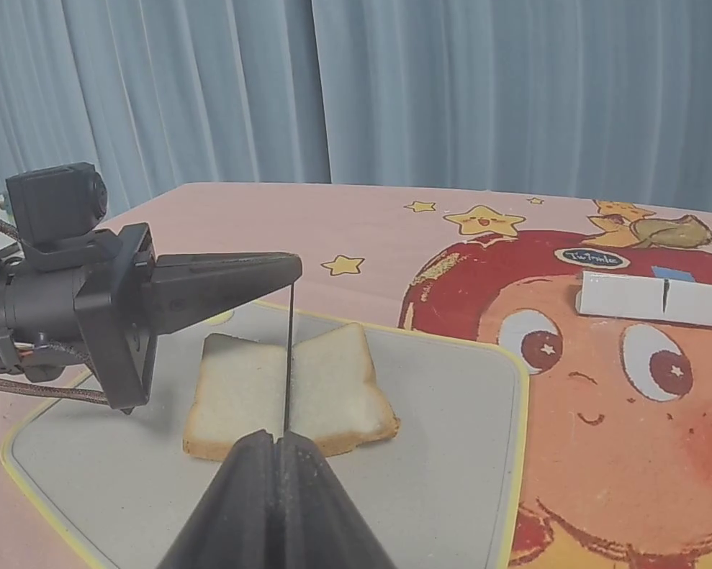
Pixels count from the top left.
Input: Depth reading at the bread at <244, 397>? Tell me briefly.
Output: Relative to the camera, the bread at <244, 397> sits at a depth of 18.0 cm.
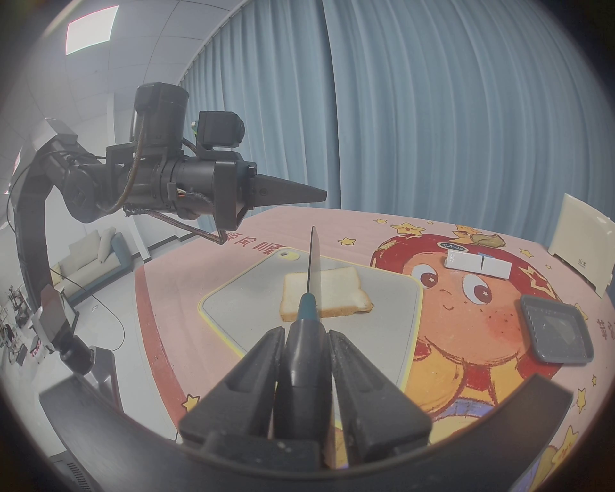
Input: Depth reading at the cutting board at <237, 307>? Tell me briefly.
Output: Relative to the camera, the cutting board at <237, 307> sits at a depth of 19.6 cm.
